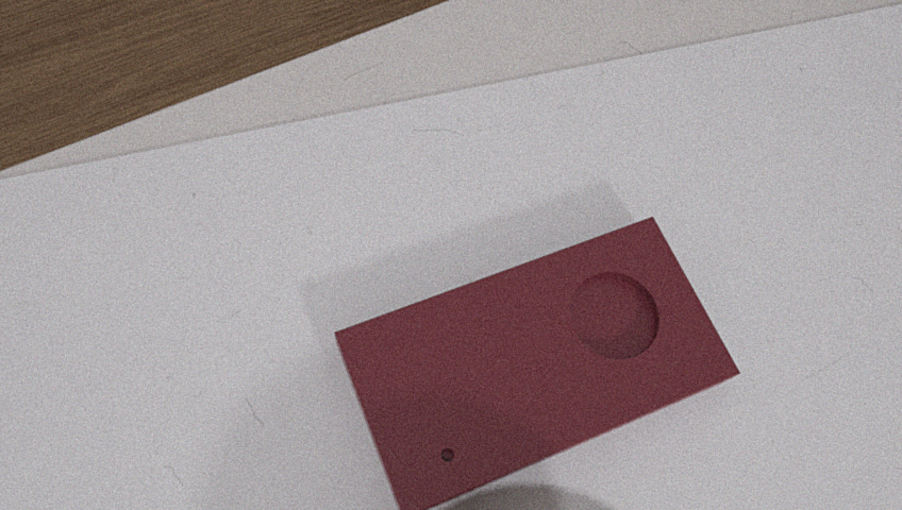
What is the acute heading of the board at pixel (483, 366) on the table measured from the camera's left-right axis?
23 deg
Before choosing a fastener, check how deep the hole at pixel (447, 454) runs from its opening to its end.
0.5 cm
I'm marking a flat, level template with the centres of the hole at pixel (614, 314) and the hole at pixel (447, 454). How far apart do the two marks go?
7.5 cm
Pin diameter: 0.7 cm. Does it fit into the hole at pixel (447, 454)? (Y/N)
N
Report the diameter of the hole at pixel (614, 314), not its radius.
3.2 cm
